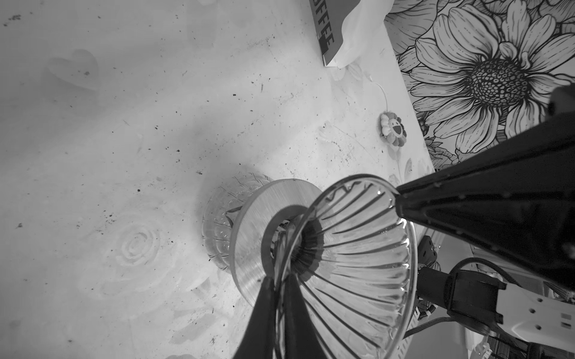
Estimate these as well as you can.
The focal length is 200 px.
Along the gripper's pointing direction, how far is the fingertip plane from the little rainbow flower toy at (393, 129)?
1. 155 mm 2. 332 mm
2
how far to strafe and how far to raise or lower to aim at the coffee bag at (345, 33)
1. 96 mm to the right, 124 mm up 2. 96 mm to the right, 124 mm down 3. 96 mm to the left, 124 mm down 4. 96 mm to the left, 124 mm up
1
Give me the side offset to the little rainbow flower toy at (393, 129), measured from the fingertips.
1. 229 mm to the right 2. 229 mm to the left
1
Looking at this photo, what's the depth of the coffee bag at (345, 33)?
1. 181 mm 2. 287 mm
2
